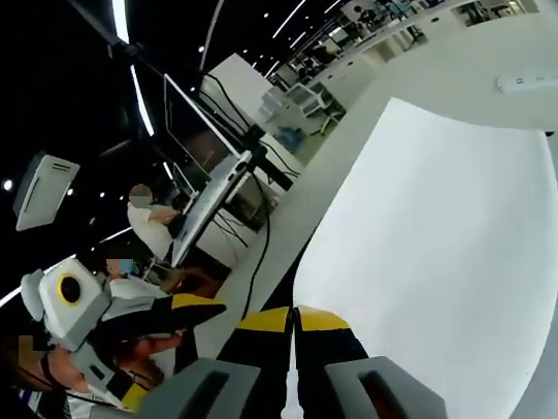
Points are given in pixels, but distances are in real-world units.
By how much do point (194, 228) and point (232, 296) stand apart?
0.14 meters

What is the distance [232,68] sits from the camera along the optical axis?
3.90 metres

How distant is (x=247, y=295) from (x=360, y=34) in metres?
5.41

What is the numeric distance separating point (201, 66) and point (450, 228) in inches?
188.63

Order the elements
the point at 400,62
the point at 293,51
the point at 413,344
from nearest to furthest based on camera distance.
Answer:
1. the point at 413,344
2. the point at 400,62
3. the point at 293,51

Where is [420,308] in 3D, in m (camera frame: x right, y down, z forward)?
(0.094, 0.066, 0.113)

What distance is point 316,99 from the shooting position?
272.6 centimetres

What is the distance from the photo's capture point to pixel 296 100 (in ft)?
9.86

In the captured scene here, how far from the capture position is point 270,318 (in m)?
0.09

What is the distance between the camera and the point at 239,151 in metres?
0.41

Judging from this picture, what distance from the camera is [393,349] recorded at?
10.8cm

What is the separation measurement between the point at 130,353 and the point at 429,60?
81.9 centimetres

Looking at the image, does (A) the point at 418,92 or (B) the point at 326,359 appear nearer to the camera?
(B) the point at 326,359

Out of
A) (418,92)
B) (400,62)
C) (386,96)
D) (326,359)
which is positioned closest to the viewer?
(326,359)

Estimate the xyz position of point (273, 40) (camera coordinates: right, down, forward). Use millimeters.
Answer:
(-177, -4051, 4085)

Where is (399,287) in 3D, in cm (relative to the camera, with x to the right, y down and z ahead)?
(8.6, 5.6, 13.1)

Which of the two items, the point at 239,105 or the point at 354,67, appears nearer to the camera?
the point at 354,67

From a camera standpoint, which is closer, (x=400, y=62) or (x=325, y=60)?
(x=400, y=62)

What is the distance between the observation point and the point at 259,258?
0.38 metres

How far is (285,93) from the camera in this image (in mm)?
3061

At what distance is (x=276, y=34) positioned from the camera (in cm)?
399.7

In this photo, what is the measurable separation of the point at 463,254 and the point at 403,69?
63.6cm

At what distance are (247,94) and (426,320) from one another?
4.59m
